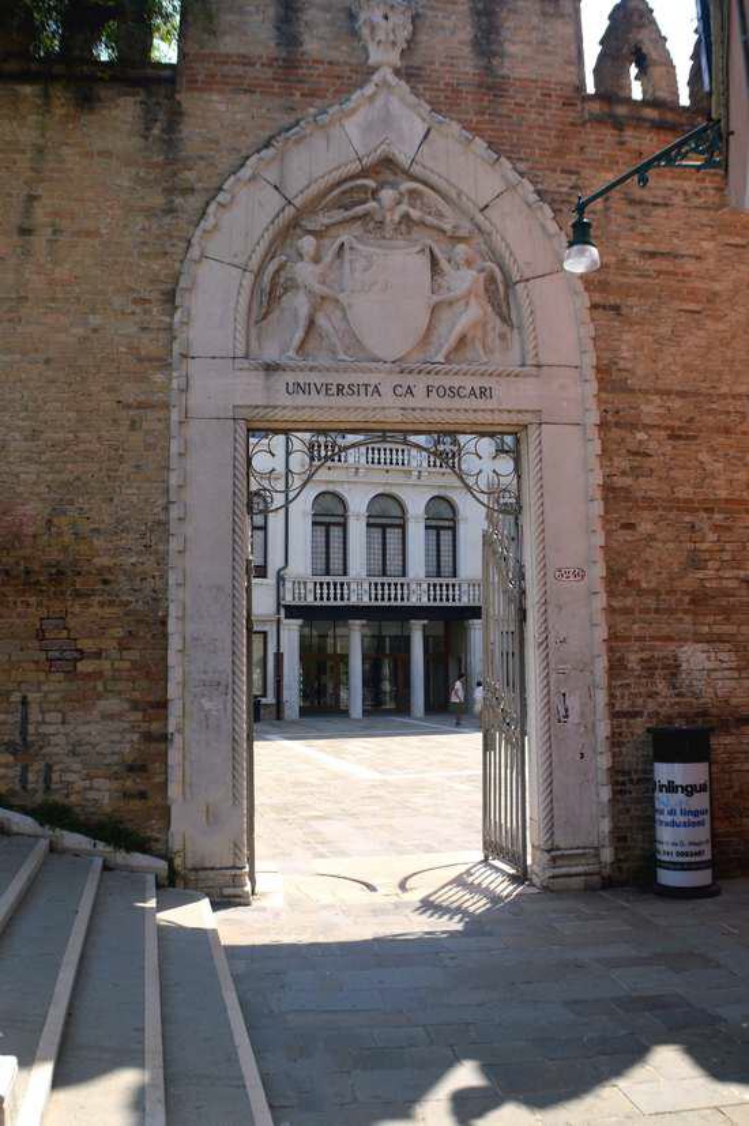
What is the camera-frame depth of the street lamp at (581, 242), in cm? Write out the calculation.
Opposite edges: (588, 218), (577, 276)
Physical size across the view ~ 38.9 cm
Apparent size = sqrt((588 - 577)**2 + (276 - 218)**2) = 59 px
Focal length ~ 960 px
Distance from the camera = focal length * physical size / apparent size = 960 * 38.9 / 59 = 632.9 cm
